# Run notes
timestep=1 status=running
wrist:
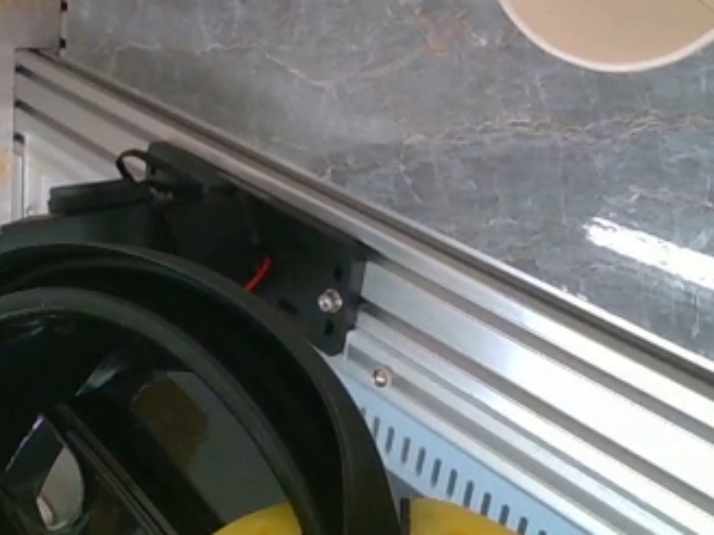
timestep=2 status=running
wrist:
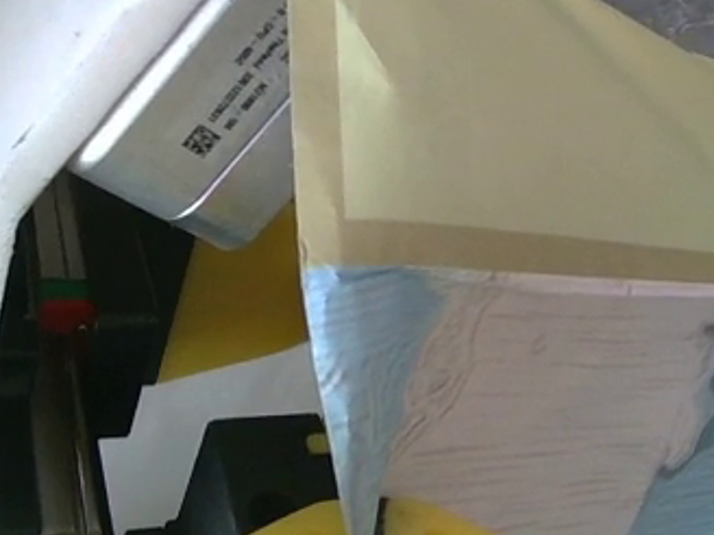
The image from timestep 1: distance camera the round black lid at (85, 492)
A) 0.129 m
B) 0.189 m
A
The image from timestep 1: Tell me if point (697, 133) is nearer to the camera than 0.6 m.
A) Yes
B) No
A
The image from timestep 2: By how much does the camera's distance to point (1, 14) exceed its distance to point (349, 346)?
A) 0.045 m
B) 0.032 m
B
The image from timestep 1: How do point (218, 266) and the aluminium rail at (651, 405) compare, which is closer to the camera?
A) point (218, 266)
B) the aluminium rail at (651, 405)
B
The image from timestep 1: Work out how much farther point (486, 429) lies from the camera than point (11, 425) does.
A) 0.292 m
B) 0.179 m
A
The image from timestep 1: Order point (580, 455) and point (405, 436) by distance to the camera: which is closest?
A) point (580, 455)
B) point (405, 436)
A
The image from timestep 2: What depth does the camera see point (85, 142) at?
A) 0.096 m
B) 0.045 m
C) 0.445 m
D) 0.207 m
A
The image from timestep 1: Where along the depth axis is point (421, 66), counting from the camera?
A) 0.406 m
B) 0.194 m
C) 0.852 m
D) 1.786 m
A
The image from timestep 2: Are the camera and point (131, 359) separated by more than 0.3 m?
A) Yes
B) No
B
